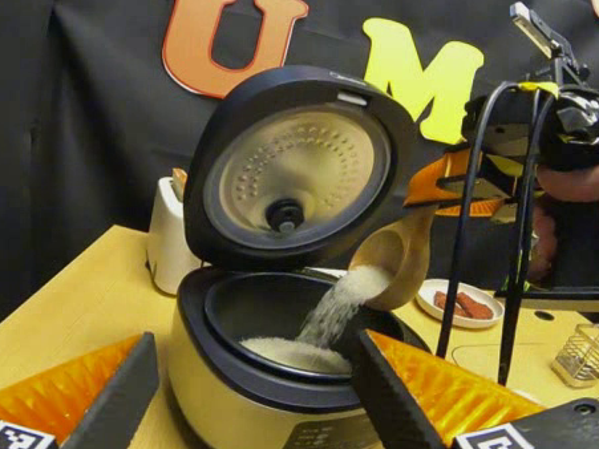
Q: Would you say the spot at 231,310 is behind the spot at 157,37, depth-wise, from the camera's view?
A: No
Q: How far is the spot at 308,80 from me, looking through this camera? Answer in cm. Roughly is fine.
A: Roughly 31 cm
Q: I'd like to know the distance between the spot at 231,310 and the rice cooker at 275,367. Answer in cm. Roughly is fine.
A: Roughly 14 cm
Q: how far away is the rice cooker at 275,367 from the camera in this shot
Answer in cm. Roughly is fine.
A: Roughly 29 cm
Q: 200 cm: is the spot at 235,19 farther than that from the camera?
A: No
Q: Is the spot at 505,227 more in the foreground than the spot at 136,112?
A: No
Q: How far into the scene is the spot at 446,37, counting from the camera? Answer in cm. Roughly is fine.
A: Roughly 86 cm
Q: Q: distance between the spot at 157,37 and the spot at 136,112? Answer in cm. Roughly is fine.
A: Roughly 18 cm
